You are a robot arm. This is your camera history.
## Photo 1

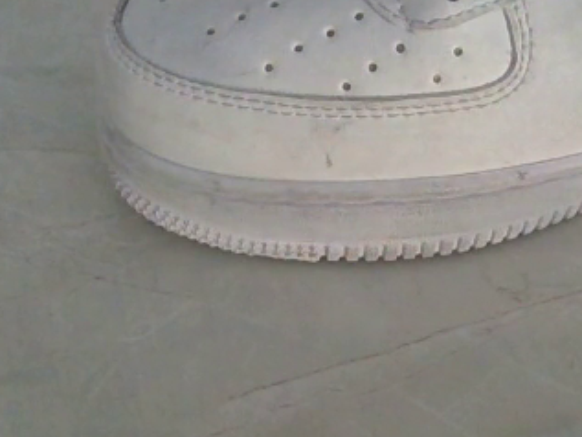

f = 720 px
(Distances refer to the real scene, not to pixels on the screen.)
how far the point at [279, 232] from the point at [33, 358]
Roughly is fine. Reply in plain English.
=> Around 0.06 metres.
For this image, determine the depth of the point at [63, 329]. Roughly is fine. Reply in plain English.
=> Approximately 0.18 metres.
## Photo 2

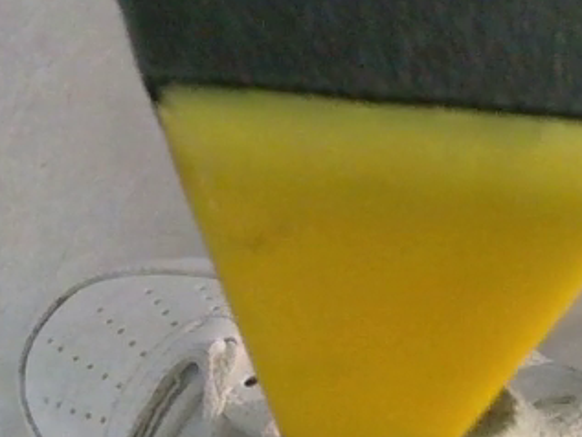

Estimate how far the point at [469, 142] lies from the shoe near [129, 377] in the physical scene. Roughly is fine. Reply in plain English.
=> approx 0.16 metres
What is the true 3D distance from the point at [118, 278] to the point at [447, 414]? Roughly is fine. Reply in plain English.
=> Looks like 0.17 metres.
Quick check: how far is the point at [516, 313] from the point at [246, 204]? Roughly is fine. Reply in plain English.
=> Estimated: 0.02 metres.
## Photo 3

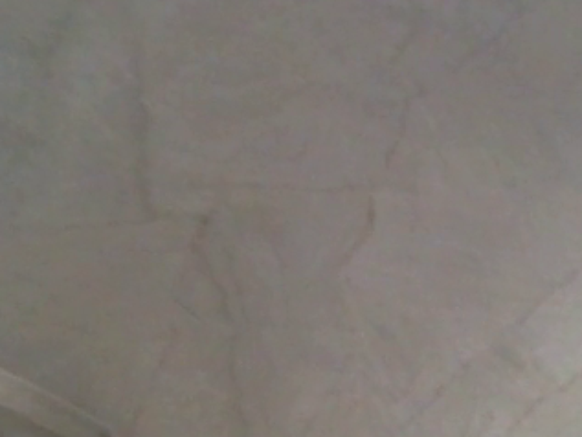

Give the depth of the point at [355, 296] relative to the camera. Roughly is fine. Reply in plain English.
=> Roughly 0.23 metres.
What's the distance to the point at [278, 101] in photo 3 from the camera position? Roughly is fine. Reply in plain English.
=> Maybe 0.25 metres.
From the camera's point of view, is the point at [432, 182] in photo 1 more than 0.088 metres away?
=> yes
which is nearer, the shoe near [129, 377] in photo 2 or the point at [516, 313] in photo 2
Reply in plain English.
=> The point at [516, 313] in photo 2 is the nearer one.
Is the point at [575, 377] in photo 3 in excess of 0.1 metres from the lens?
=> yes
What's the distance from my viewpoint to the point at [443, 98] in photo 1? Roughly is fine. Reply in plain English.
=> 0.15 metres, roughly.
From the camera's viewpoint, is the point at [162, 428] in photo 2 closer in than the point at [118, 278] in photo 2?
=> yes
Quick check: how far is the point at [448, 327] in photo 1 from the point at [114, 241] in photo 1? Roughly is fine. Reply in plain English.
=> 0.09 metres
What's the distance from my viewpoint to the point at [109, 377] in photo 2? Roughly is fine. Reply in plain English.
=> 0.19 metres.
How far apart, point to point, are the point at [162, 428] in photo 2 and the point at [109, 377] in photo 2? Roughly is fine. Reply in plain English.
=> Estimated: 0.03 metres.
